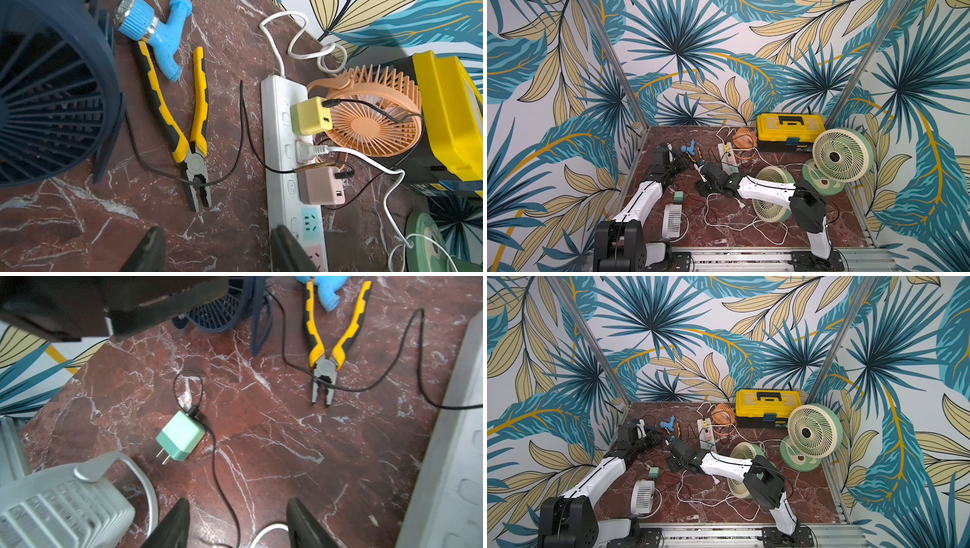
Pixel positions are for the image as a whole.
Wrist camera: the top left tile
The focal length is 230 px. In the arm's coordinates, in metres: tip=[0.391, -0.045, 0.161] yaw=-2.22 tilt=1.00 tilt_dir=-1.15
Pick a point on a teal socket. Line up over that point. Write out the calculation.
Teal socket: at (311, 219)
Where the gripper would land: (118, 214)
Gap right in the picture ≈ 0.236 m
Gap up in the picture ≈ -0.014 m
Picture right, in the arm's axes = (cos(yaw), sin(yaw)) = (cos(-2.22), sin(-2.22)) = (-0.605, -0.797)
Picture up, in the arm's axes = (-sin(yaw), cos(yaw)) = (0.797, -0.605)
Move = gap right × picture right + gap up × picture up = 0.236 × (-0.605, -0.797) + (-0.014) × (0.797, -0.605) = (-0.154, -0.180) m
New position = tip + move = (0.391, -0.045) + (-0.154, -0.180) = (0.237, -0.225) m
Distance to move = √((-0.154)² + (-0.180)²) = 0.237 m
Lined up already (within 0.02 m)? 0.237 ≥ 0.02, so no
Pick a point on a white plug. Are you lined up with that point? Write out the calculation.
White plug: at (304, 150)
Where the gripper would land: (118, 214)
Gap right in the picture ≈ 0.216 m
Gap up in the picture ≈ 0.067 m
Picture right, in the arm's axes = (cos(yaw), sin(yaw)) = (cos(-2.22), sin(-2.22)) = (-0.605, -0.797)
Picture up, in the arm's axes = (-sin(yaw), cos(yaw)) = (0.797, -0.605)
Move = gap right × picture right + gap up × picture up = 0.216 × (-0.605, -0.797) + 0.067 × (0.797, -0.605) = (-0.077, -0.213) m
New position = tip + move = (0.391, -0.045) + (-0.077, -0.213) = (0.314, -0.258) m
Distance to move = √((-0.077)² + (-0.213)²) = 0.226 m
Lined up (within 0.02 m)? 0.226 ≥ 0.02, so no
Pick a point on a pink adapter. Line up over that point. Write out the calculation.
Pink adapter: at (321, 186)
Where the gripper would land: (118, 214)
Gap right in the picture ≈ 0.214 m
Gap up in the picture ≈ 0.024 m
Picture right, in the arm's axes = (cos(yaw), sin(yaw)) = (cos(-2.22), sin(-2.22)) = (-0.605, -0.797)
Picture up, in the arm's axes = (-sin(yaw), cos(yaw)) = (0.797, -0.605)
Move = gap right × picture right + gap up × picture up = 0.214 × (-0.605, -0.797) + 0.024 × (0.797, -0.605) = (-0.110, -0.185) m
New position = tip + move = (0.391, -0.045) + (-0.110, -0.185) = (0.281, -0.230) m
Distance to move = √((-0.110)² + (-0.185)²) = 0.215 m
Lined up already (within 0.02 m)? 0.215 ≥ 0.02, so no
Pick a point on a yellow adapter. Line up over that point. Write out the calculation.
Yellow adapter: at (311, 115)
Where the gripper would land: (118, 214)
Gap right in the picture ≈ 0.208 m
Gap up in the picture ≈ 0.106 m
Picture right, in the arm's axes = (cos(yaw), sin(yaw)) = (cos(-2.22), sin(-2.22)) = (-0.605, -0.797)
Picture up, in the arm's axes = (-sin(yaw), cos(yaw)) = (0.797, -0.605)
Move = gap right × picture right + gap up × picture up = 0.208 × (-0.605, -0.797) + 0.106 × (0.797, -0.605) = (-0.041, -0.230) m
New position = tip + move = (0.391, -0.045) + (-0.041, -0.230) = (0.350, -0.275) m
Distance to move = √((-0.041)² + (-0.230)²) = 0.234 m
Lined up already (within 0.02 m)? 0.234 ≥ 0.02, so no
